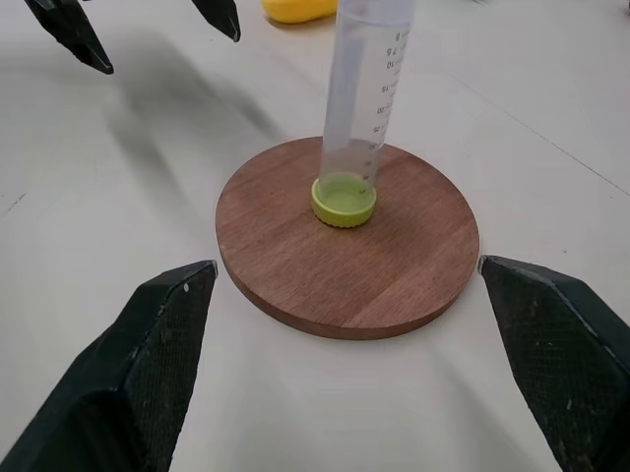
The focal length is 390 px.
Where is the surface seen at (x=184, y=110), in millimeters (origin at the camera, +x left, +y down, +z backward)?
(99, -98, -301)

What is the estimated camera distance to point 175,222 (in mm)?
226

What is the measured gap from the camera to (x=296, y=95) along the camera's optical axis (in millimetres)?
328

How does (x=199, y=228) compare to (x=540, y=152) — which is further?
(x=540, y=152)

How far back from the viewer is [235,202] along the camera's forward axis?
8.67 inches

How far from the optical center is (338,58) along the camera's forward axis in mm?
166

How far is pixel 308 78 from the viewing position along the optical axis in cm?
34.9

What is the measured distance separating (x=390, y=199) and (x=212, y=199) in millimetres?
108

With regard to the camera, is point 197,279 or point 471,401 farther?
point 471,401

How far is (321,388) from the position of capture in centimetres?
16.5

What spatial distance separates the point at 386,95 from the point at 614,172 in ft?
0.74

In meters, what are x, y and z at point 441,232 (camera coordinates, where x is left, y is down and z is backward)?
(-0.070, -0.003, -0.212)

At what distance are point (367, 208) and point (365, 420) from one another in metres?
0.10

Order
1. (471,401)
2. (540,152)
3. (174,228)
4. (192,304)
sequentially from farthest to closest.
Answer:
(540,152) → (174,228) → (471,401) → (192,304)

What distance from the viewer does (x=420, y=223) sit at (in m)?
0.22

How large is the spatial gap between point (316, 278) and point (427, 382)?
67mm

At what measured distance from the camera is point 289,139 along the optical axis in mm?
285

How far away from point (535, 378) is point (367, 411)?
0.10m

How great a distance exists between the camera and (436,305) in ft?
0.59

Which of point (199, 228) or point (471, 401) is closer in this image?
point (471, 401)

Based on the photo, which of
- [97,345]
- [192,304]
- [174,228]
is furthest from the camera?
[174,228]

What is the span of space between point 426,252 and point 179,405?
154 mm

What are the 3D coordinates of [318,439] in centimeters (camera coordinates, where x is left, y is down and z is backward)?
(-0.2, 7.8, -15.0)
